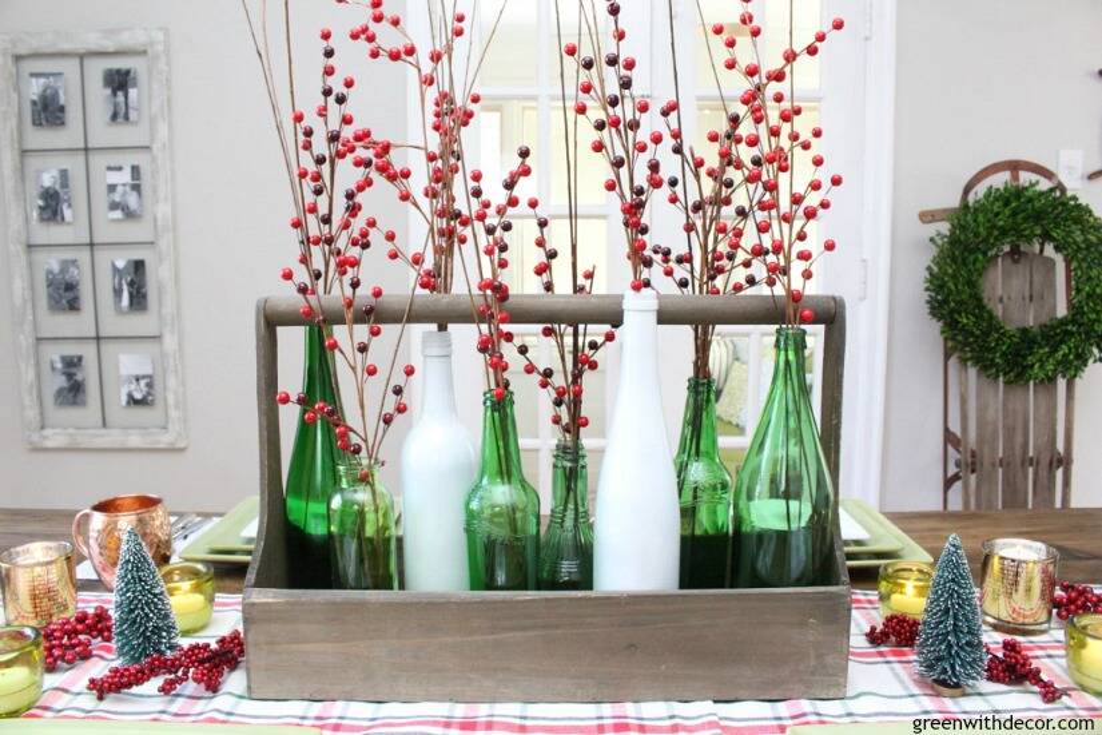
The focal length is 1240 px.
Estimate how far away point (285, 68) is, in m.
2.932
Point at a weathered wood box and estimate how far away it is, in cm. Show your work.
Location: (542, 622)
Edges: (249, 590), (847, 579)
Apparent size = √((847 − 249)² + (590 − 579)²) = 598 px
True size ≈ 49.1 cm
Depth = focal length × true size / apparent size = 1240 × 49.1 / 598 = 101.8 cm
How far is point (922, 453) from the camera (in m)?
3.024
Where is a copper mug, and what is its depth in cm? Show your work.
Location: (116, 528)
Edges: (76, 545), (167, 517)
Apparent size = √((167 − 76)² + (545 − 517)²) = 95 px
True size ≈ 9.5 cm
Depth = focal length × true size / apparent size = 1240 × 9.5 / 95 = 124.0 cm
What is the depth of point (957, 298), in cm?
270.6
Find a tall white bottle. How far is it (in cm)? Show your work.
Location: (636, 469)
Edges: (636, 587), (641, 293)
Apparent size = √((641 − 636)² + (587 − 293)²) = 294 px
True size ≈ 24.5 cm
Depth = focal length × true size / apparent size = 1240 × 24.5 / 294 = 103.3 cm
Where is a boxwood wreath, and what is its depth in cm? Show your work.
Location: (990, 242)
Edges: (1006, 186), (1030, 381)
Apparent size = √((1030 − 1006)² + (381 − 186)²) = 196 px
True size ≈ 42.9 cm
Depth = focal length × true size / apparent size = 1240 × 42.9 / 196 = 271.4 cm
